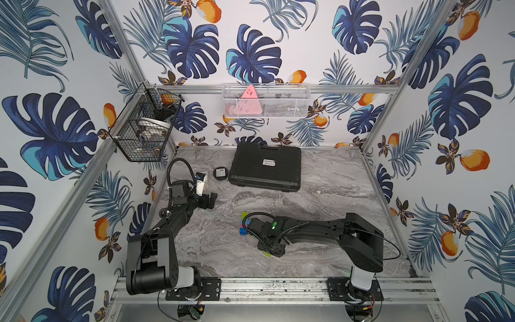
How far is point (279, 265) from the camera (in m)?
0.82
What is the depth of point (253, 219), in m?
0.69
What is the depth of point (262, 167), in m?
1.06
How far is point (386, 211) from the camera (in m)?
1.00
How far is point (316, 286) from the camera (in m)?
0.77
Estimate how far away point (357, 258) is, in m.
0.46
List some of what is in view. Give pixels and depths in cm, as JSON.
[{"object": "black round tape roll", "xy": [220, 173], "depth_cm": 108.9}, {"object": "black wire basket", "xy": [143, 134], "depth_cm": 84.4}, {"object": "black plastic tool case", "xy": [253, 164], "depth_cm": 106.4}, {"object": "aluminium base rail", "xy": [234, 291], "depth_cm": 76.9}]
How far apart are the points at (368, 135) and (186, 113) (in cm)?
106.0
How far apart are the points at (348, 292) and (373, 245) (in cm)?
37.4
